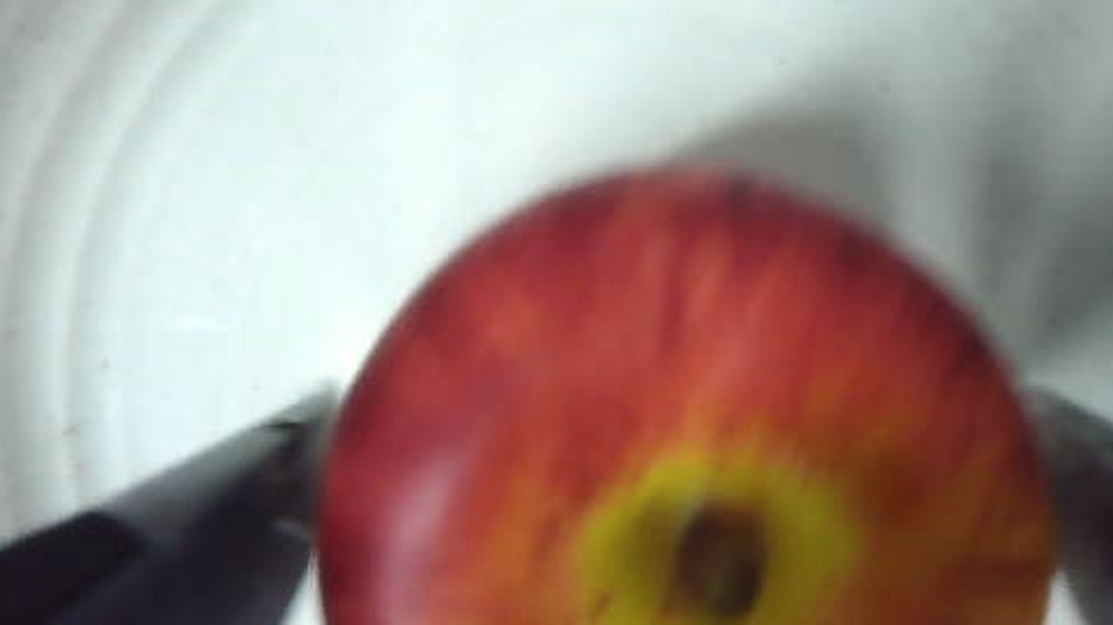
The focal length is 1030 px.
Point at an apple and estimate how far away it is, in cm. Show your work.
Pixel: (677, 437)
Opposite edges: (325, 469), (1040, 469)
Apparent size = 1040 - 325 = 715 px
True size ~ 6.1 cm
Distance = focal length * true size / apparent size = 1030 * 6.1 / 715 = 8.8 cm
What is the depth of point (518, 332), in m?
0.083
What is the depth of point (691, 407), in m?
0.083
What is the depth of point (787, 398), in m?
0.083
